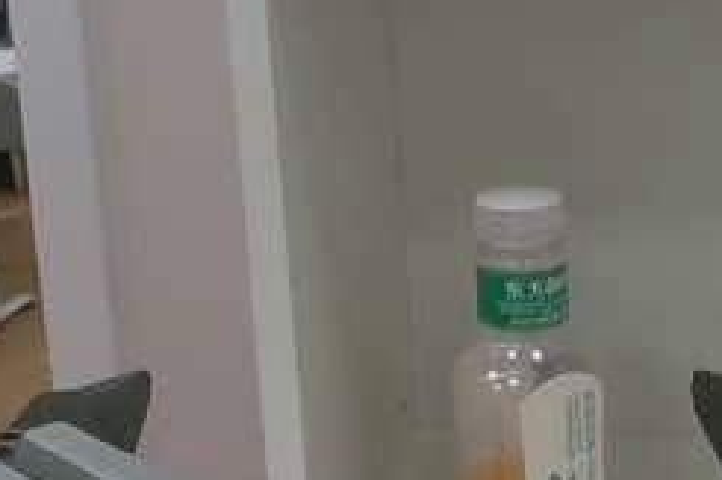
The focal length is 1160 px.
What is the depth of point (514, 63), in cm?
71.0
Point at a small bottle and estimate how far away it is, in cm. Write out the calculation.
Pixel: (520, 348)
Edge pixels: (472, 341), (564, 341)
Size in pixels = 564 - 472 = 92 px
Physical size ≈ 4.1 cm
Depth = focal length × physical size / size in pixels = 1160 × 4.1 / 92 = 51.7 cm
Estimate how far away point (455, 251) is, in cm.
74.0
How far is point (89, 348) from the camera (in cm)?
81.6
